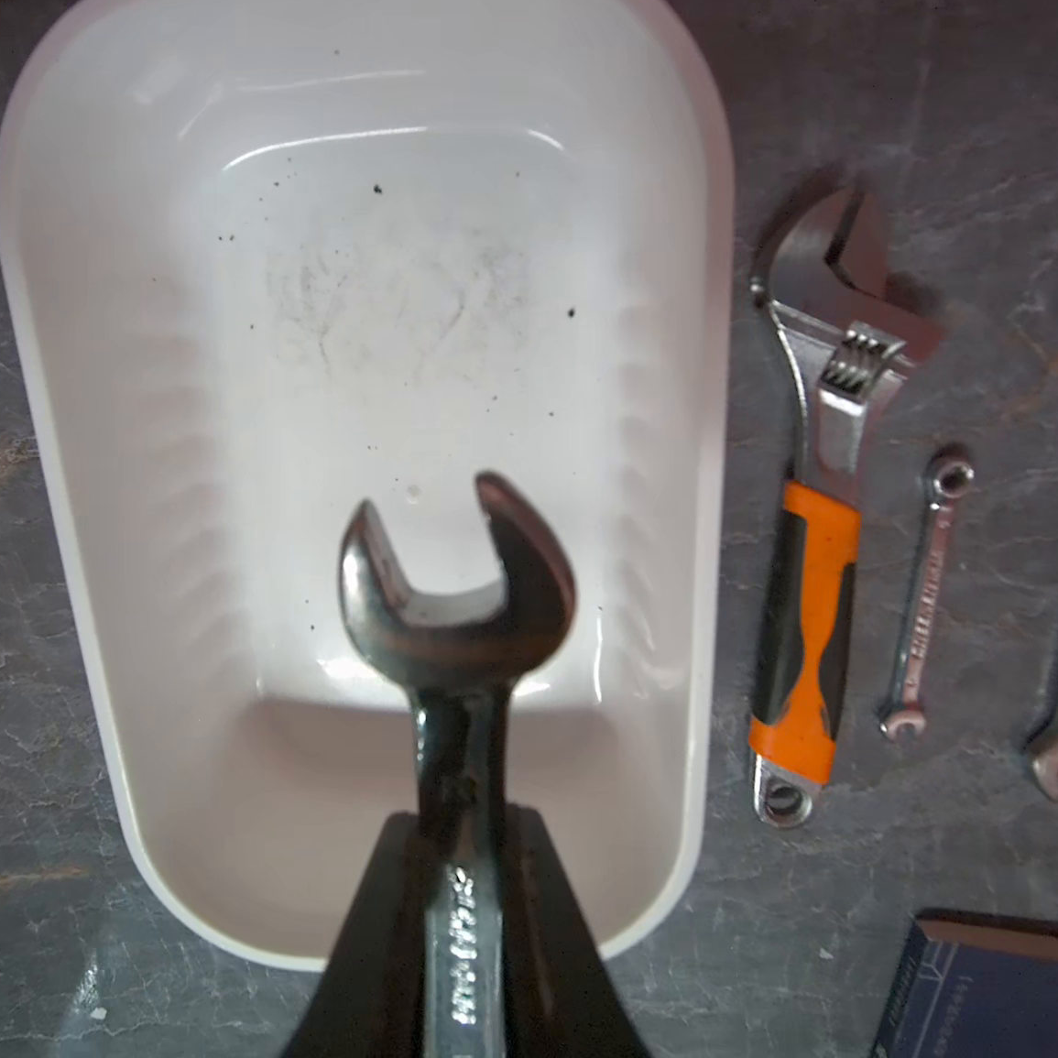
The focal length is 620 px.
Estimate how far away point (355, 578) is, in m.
0.083
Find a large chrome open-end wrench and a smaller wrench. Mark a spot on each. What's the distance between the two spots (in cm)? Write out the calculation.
Large chrome open-end wrench: pixel (454, 648), depth ~ 8.4 cm
Smaller wrench: pixel (949, 475), depth ~ 20.8 cm
Difference in the image plane ~ 16.8 cm
Depth difference = 20.8 - 8.4 = 12.4 cm
Distance = sqrt(difference in the image plane**2 + depth difference**2) = sqrt(16.8**2 + 12.4**2) = 20.9 cm
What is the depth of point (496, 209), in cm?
19.6
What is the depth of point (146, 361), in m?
0.183
